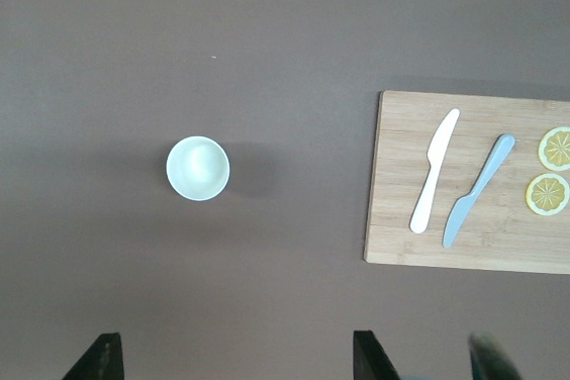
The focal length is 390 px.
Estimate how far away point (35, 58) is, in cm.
52.7
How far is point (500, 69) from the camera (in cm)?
52.3
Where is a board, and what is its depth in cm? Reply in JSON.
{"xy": [473, 181], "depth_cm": 53.2}
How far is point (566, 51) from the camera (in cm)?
51.8
